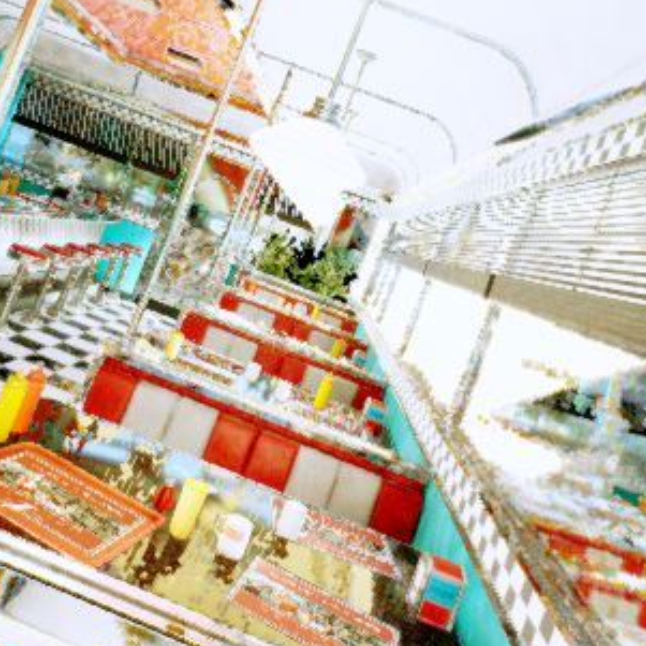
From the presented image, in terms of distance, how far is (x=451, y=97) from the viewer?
4.41 m

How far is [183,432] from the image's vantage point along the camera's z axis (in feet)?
10.7

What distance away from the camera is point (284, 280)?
31.6 feet

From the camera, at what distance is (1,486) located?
6.83 feet

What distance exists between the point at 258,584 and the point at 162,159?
872 centimetres

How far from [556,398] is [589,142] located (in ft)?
3.42

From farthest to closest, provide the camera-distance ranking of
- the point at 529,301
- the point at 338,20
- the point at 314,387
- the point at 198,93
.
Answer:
1. the point at 198,93
2. the point at 314,387
3. the point at 338,20
4. the point at 529,301

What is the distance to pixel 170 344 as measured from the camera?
4232 mm

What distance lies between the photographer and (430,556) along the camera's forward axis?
2.41 meters

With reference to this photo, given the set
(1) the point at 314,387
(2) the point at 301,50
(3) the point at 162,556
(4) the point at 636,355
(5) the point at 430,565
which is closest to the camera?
(4) the point at 636,355

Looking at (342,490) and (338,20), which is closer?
(342,490)

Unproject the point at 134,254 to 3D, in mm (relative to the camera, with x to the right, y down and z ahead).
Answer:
(-2719, -1034, 9751)

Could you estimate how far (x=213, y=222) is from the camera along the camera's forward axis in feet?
33.3

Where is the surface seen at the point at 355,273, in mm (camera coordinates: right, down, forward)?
(443, -766, 9813)

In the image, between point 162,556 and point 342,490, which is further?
point 342,490

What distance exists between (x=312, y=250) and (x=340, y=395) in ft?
15.7

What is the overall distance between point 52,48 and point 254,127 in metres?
2.96

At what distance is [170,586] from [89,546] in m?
0.25

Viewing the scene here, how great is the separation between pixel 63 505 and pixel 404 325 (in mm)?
3987

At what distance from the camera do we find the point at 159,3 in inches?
201

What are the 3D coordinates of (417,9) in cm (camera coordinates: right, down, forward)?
(46, -151, 309)

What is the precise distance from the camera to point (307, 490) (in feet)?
10.8
